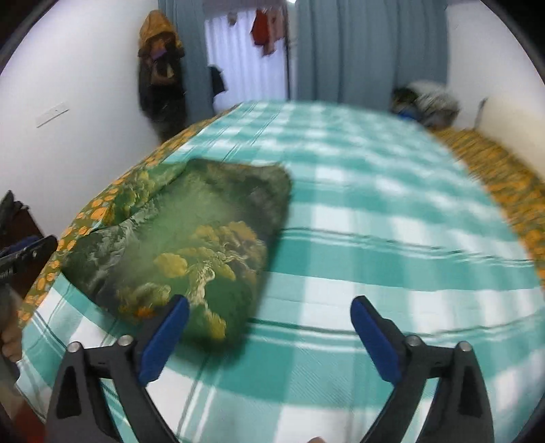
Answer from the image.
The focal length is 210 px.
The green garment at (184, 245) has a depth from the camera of 7.9 inches.
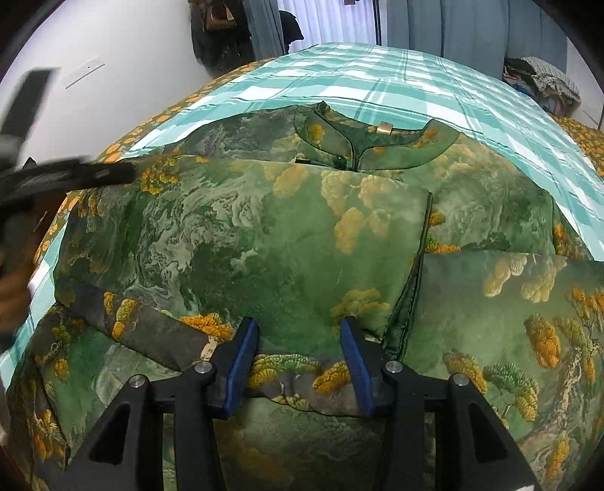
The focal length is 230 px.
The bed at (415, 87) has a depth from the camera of 13.8 inches.
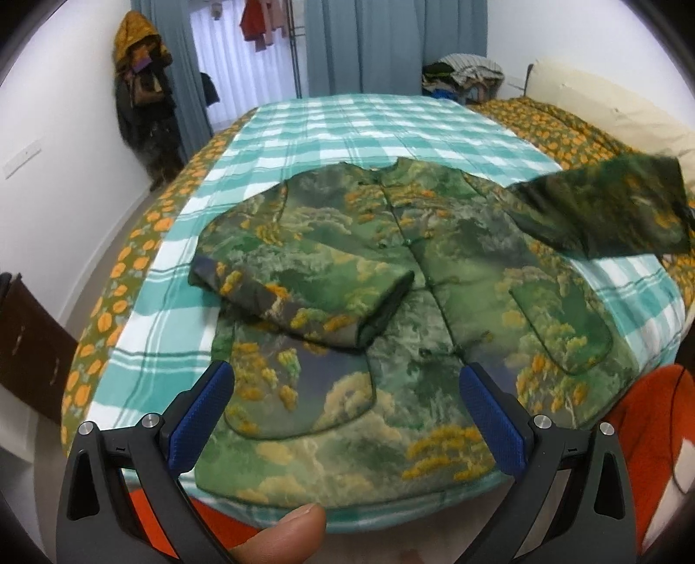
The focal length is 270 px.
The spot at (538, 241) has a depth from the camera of 15.3 inches.
